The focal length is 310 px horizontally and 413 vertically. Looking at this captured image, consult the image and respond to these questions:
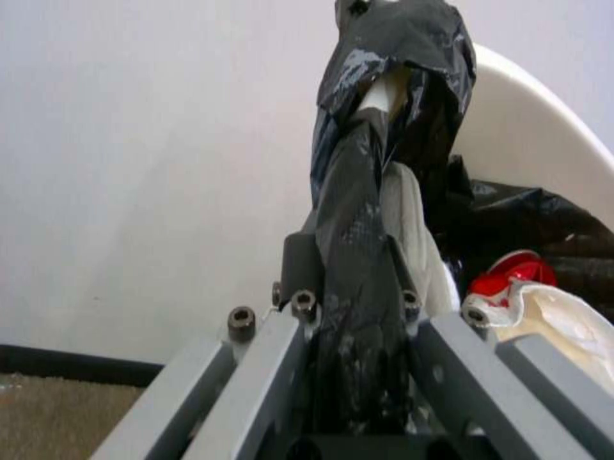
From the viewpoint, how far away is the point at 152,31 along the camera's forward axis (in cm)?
28.6

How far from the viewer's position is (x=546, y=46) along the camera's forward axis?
327 millimetres

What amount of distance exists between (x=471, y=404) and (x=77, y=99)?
359mm

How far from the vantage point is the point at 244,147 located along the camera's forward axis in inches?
13.40

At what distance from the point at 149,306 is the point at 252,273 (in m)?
0.15

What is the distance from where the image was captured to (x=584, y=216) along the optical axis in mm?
185

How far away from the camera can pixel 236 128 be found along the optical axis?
0.33 m

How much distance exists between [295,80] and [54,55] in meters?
0.22

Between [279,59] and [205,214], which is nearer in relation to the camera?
[279,59]

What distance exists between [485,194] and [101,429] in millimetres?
563

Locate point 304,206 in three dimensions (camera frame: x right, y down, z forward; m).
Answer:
(-0.002, -0.022, 0.394)

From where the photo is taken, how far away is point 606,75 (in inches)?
13.95

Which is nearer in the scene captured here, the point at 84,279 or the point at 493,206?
the point at 493,206

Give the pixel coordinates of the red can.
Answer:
[512,271]

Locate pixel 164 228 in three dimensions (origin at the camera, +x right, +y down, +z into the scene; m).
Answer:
(-0.170, -0.002, 0.372)

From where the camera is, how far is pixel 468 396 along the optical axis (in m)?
0.08

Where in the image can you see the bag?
(364,255)

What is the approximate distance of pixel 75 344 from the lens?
46.1 cm

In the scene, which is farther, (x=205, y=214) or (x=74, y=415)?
(x=74, y=415)
